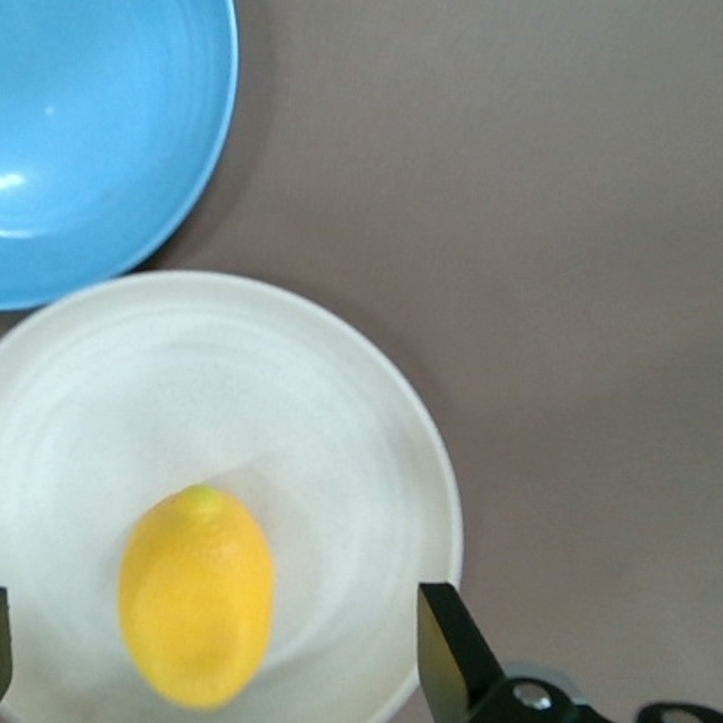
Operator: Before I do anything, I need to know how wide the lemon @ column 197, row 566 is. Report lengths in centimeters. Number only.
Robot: 5.8
